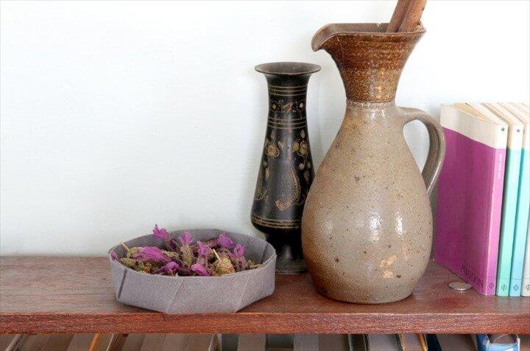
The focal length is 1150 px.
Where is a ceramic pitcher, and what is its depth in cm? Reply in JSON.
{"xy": [370, 176], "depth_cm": 96.3}
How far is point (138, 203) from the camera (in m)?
1.124
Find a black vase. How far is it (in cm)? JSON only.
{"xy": [285, 164], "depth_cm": 103.8}
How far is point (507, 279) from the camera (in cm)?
100.7
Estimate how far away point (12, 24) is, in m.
1.080
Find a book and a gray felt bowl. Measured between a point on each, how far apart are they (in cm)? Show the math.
Book: at (471, 195), depth ≈ 101.9 cm
Gray felt bowl: at (196, 285), depth ≈ 95.0 cm
Difference in the image plane ≈ 25.0 cm
Depth difference = 101.9 - 95.0 = 6.9 cm
Total distance = √(difference in the image plane² + depth difference²) = √(25.0² + 6.9²) = 25.9 cm
